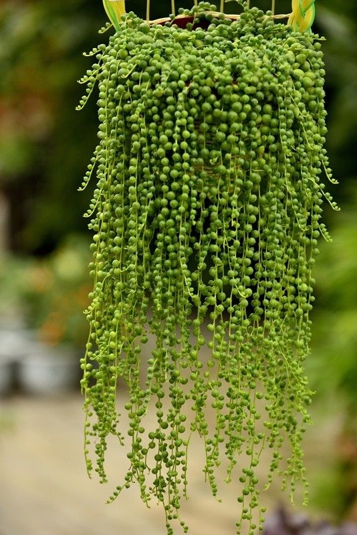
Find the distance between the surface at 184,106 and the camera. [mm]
2458 millimetres
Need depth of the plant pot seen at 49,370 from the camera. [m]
4.796 metres
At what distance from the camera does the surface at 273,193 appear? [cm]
249.6 centimetres
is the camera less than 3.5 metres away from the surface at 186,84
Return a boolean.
True
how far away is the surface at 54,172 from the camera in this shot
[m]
5.334 metres
